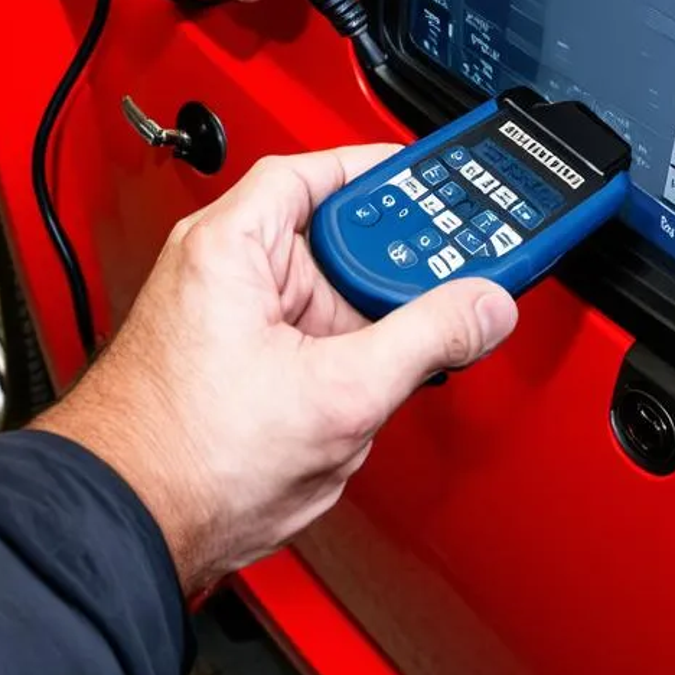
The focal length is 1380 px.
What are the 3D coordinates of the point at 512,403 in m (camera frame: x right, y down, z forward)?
(0.11, 0.04, 0.90)

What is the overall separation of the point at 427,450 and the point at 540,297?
0.59 ft

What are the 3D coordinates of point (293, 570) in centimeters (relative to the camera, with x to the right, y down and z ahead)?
(-4, 22, 137)

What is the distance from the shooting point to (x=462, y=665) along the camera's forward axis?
1.10 meters

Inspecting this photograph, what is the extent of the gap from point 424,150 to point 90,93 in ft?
1.89

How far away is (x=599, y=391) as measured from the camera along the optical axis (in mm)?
835

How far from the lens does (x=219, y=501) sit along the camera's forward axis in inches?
30.8

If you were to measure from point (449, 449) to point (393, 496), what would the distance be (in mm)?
122

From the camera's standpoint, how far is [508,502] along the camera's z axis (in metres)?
0.94

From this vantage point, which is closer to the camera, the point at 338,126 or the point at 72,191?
the point at 338,126

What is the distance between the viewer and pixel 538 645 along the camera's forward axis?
964 mm

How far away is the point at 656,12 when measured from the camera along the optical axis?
751 mm

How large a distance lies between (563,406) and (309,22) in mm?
369

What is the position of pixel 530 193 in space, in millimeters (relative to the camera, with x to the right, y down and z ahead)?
(113, -84, 802)

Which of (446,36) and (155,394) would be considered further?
(446,36)

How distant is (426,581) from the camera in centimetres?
110

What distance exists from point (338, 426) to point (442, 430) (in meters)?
0.21

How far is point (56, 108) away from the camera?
1.37 m

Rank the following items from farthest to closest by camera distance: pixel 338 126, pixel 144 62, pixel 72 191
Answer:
pixel 72 191, pixel 144 62, pixel 338 126

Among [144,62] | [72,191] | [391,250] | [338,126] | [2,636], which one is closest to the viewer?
[2,636]

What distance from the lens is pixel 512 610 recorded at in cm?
98

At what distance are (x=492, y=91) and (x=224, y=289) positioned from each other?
238 millimetres
